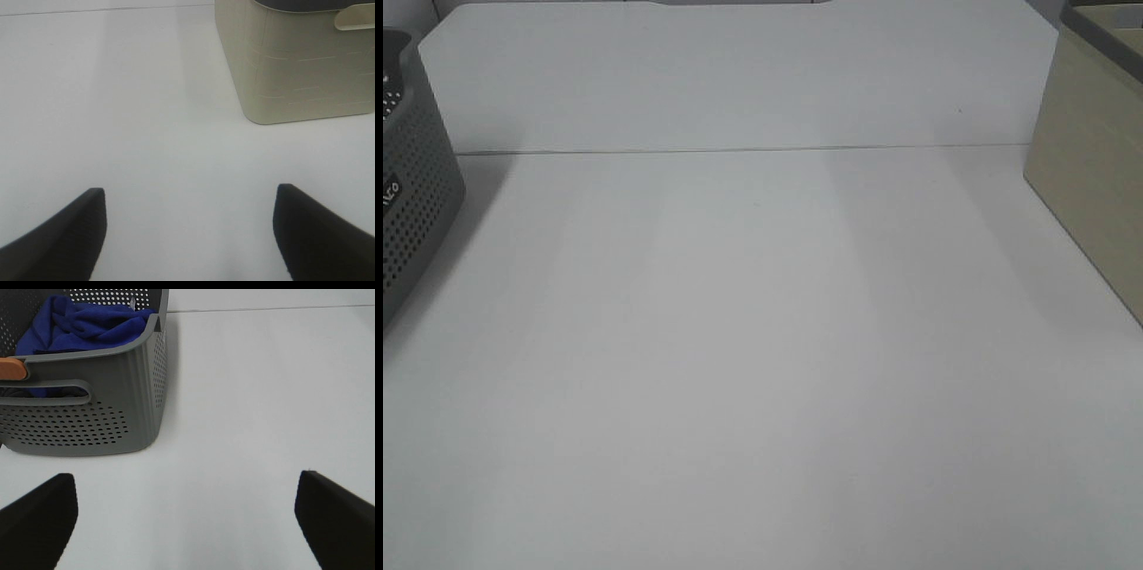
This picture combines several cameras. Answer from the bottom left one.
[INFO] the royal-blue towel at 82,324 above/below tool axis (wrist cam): up: 1.7 inches
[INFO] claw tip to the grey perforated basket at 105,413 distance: 9.9 inches
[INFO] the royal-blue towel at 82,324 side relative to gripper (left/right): left
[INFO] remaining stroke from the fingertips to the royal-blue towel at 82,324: 16.2 inches
